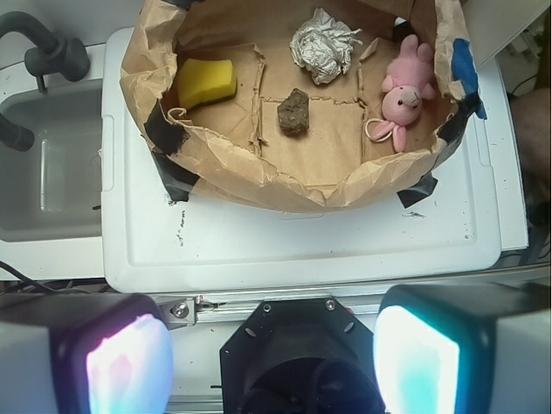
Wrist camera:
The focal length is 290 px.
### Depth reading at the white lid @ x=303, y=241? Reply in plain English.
Roughly 28.2 cm.

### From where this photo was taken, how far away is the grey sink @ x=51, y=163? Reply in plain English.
I'd estimate 37.2 cm.

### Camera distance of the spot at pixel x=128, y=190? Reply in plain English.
Maybe 29.5 cm.

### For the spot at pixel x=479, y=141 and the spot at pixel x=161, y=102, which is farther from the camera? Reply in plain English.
The spot at pixel x=479, y=141, by depth.

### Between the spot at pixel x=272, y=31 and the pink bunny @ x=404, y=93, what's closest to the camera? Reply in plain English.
The pink bunny @ x=404, y=93, by the look of it.

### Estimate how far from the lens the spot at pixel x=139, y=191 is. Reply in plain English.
The depth is 29.4 cm.

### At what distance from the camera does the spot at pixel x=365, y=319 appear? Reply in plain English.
Around 27.6 cm.

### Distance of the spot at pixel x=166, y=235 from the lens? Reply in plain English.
Roughly 28.9 cm from the viewpoint.

